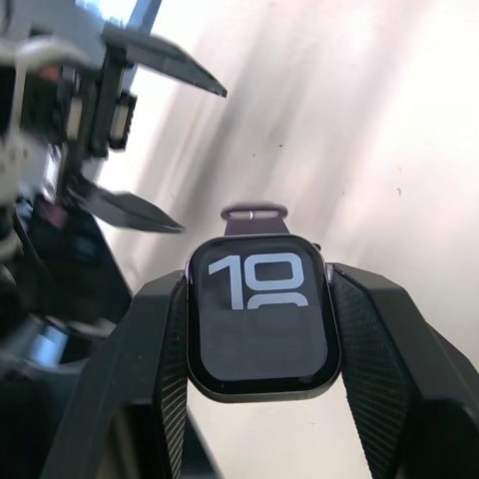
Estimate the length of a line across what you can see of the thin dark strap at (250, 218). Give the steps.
Actual span ≈ 2.0 cm
Edges: (225, 220), (286, 217)
Span in pixels = √((286 - 225)² + (220 - 217)²) = 61 px
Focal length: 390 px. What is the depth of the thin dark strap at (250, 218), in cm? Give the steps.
Depth = focal length × actual span / span in pixels = 390 × 2.0 / 61 = 12.8 cm
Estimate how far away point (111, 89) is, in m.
0.205
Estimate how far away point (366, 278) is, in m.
0.086
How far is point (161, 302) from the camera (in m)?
0.081
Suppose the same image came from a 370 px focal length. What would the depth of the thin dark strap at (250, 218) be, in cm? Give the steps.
Depth = focal length × actual span / span in pixels = 370 × 2.0 / 61 = 12.1 cm
